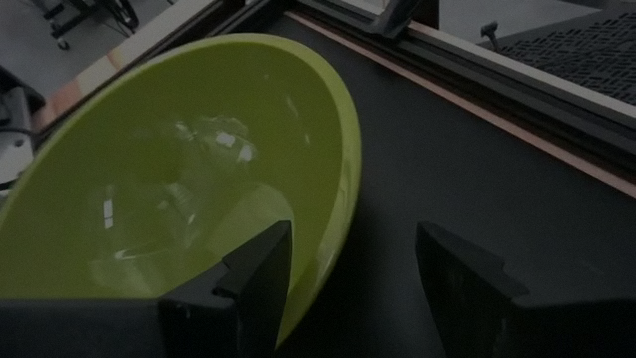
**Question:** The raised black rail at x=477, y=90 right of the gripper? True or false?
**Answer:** True.

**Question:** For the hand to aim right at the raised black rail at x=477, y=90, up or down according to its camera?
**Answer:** Camera frame says up.

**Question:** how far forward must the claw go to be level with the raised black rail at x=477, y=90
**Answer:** 15.0 cm ahead.

